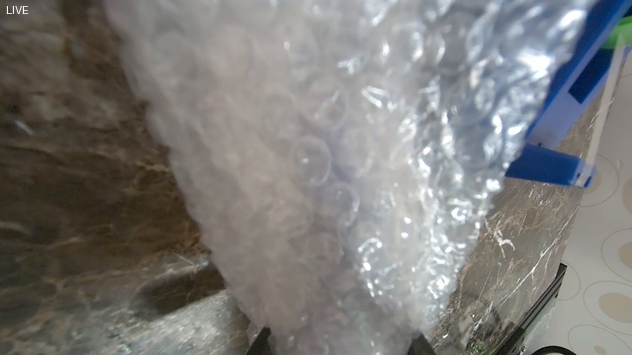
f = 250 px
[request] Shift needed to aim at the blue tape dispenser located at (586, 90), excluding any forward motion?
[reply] Needs 5.4 in right and 3.0 in up to point at the blue tape dispenser located at (586, 90).
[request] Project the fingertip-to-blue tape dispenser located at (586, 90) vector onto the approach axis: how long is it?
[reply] 3.3 in along the approach axis.
